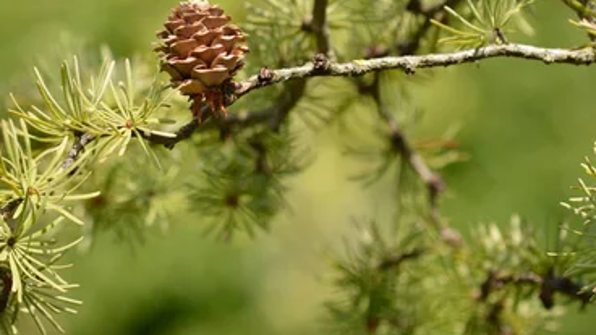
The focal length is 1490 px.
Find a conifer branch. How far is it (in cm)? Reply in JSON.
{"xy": [360, 70], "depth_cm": 36.5}
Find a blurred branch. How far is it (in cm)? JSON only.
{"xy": [410, 157], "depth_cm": 48.1}
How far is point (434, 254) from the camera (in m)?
0.462
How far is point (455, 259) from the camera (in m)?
0.455
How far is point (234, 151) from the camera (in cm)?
45.0
